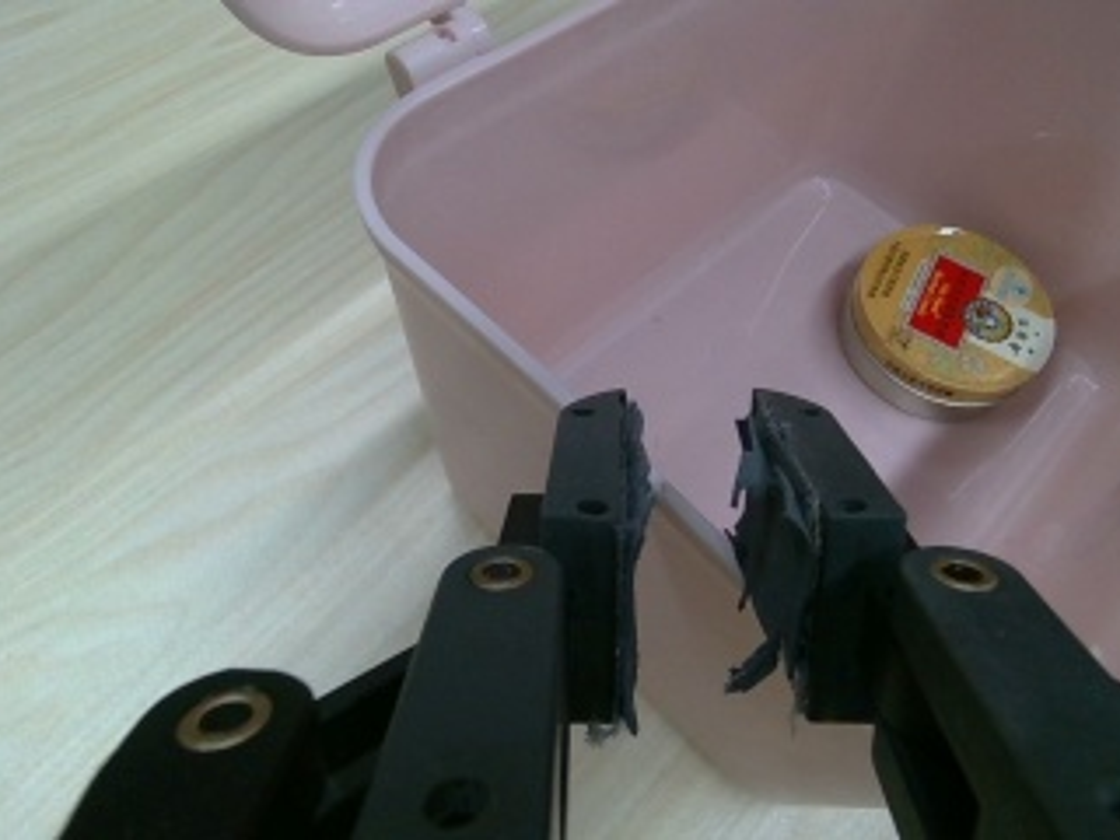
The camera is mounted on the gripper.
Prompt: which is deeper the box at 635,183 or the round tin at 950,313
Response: Looks like the round tin.

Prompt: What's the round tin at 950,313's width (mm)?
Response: 67 mm wide.

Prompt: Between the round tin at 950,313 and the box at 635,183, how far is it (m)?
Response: Somewhere around 0.119 m.

